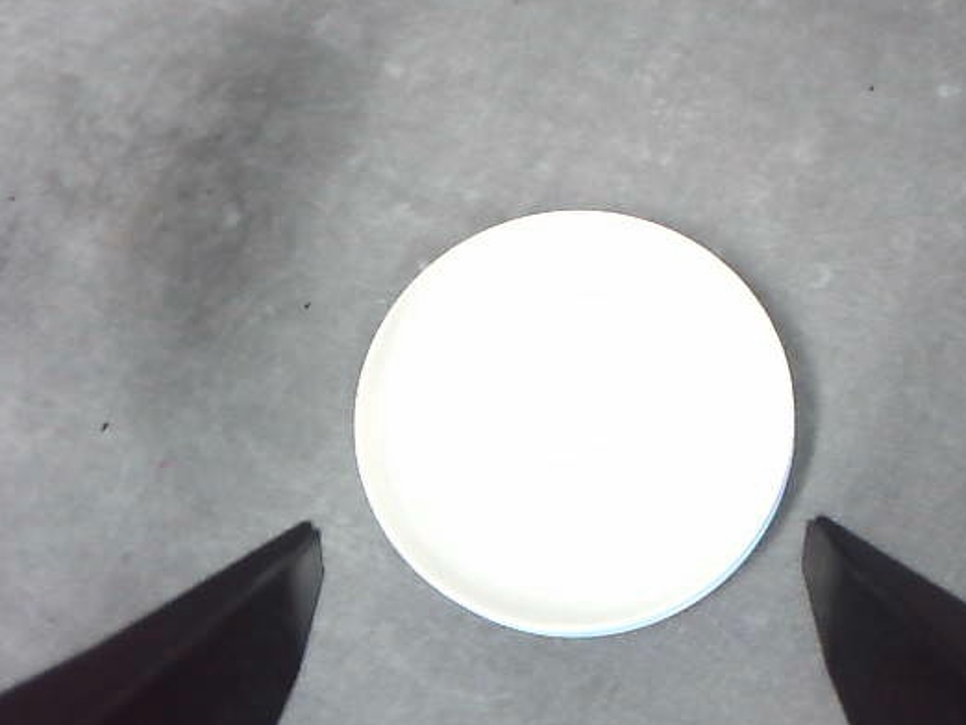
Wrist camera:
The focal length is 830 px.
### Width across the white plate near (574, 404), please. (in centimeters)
roughly 20.5cm

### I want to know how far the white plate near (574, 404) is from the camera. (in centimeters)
roughly 41.3cm

